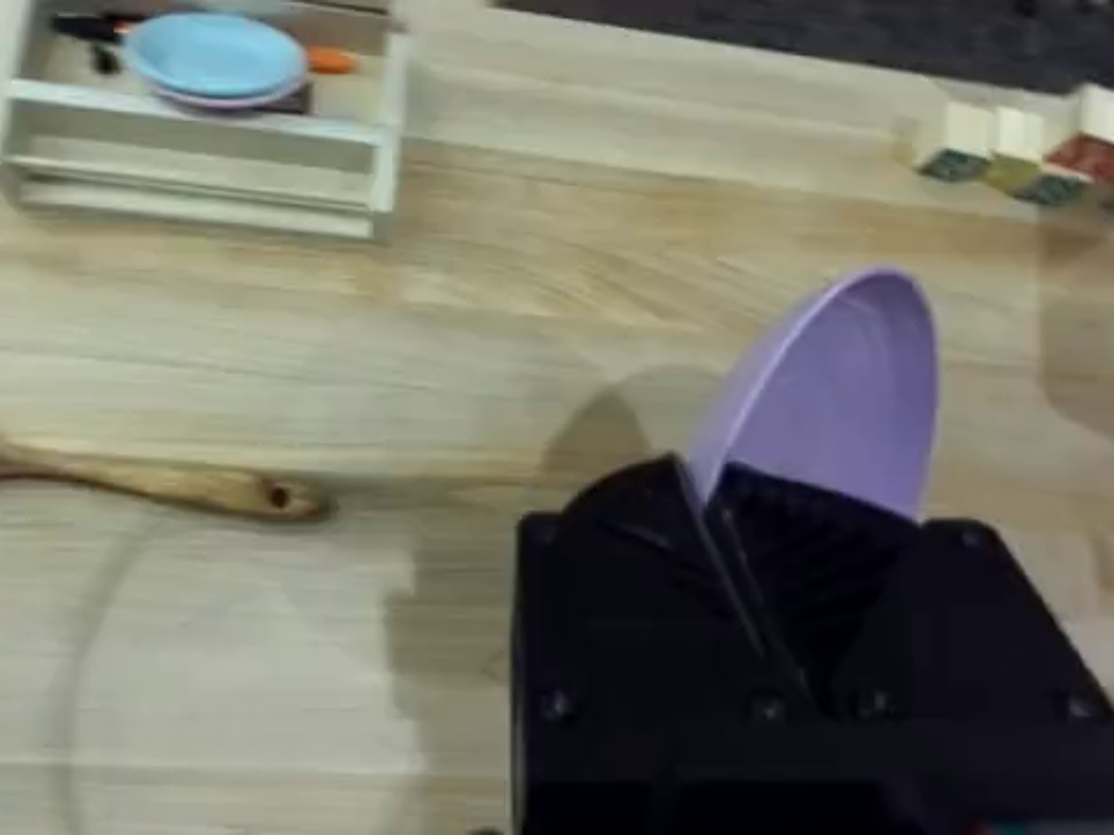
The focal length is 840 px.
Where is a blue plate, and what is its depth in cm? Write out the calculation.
Location: (216, 56)
Edge pixels: (128, 55), (305, 55)
Apparent span = 305 - 128 = 177 px
Actual span ~ 8.1 cm
Depth = focal length * actual span / apparent span = 840 * 8.1 / 177 = 38.4 cm
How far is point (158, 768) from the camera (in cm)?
37.6
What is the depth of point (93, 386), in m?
0.406
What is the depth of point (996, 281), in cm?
49.1
